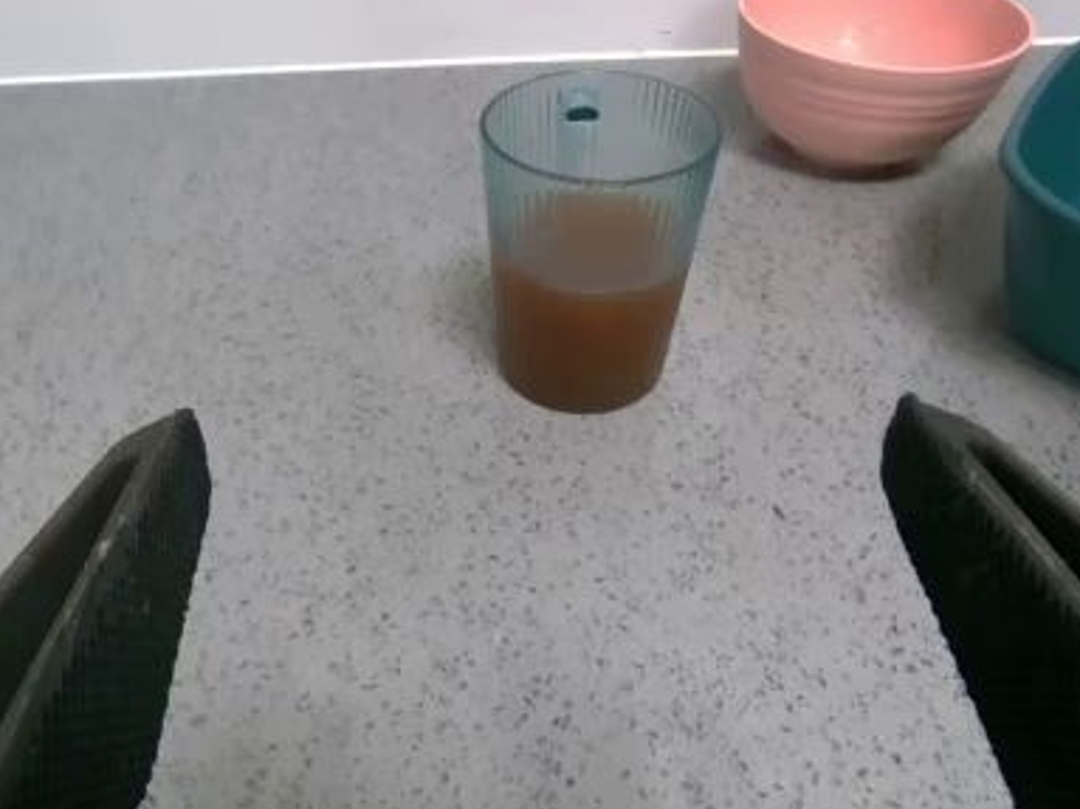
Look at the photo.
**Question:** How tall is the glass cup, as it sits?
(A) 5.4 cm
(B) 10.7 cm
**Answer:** (B) 10.7 cm

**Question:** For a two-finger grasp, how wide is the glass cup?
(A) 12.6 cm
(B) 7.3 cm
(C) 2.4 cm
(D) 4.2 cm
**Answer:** (B) 7.3 cm

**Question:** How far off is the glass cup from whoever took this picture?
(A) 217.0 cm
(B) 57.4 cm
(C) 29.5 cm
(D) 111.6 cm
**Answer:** (C) 29.5 cm

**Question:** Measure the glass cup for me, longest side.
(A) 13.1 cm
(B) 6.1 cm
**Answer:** (A) 13.1 cm

